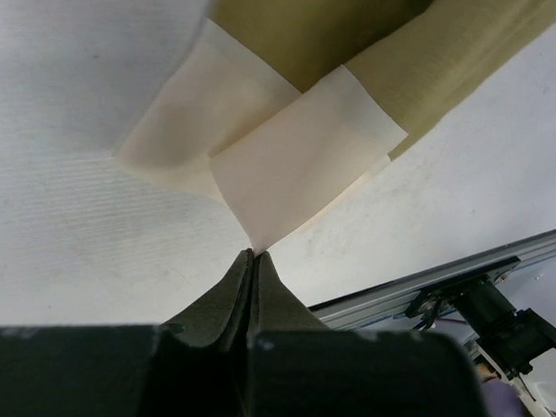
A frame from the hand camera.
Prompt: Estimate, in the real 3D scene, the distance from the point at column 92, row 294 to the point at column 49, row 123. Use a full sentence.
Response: The distance separating the point at column 92, row 294 and the point at column 49, row 123 is roughly 11.5 centimetres.

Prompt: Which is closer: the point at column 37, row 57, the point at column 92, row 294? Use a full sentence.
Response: Of the point at column 37, row 57 and the point at column 92, row 294, the one in front from the camera's view is the point at column 37, row 57.

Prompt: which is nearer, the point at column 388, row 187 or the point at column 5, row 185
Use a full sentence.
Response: Of the point at column 388, row 187 and the point at column 5, row 185, nearest the camera position is the point at column 5, row 185.

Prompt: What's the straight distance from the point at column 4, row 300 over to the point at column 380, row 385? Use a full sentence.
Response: The straight-line distance between the point at column 4, row 300 and the point at column 380, row 385 is 22.0 centimetres.

